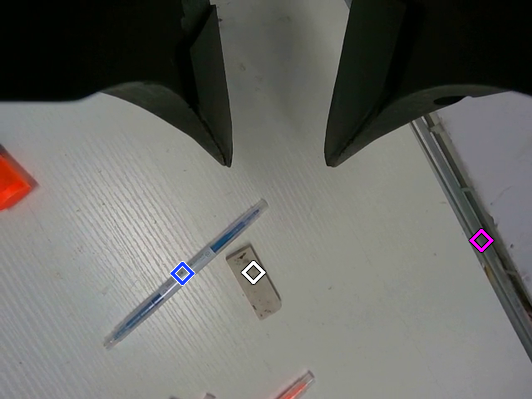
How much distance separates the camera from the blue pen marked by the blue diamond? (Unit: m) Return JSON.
{"value_m": 0.24}
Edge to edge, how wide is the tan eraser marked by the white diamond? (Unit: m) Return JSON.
{"value_m": 0.02}
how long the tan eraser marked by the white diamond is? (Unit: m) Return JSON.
{"value_m": 0.06}
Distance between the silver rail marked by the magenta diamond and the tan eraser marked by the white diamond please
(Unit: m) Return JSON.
{"value_m": 0.22}
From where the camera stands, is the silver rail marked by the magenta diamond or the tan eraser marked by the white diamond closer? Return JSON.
{"value": "tan eraser"}
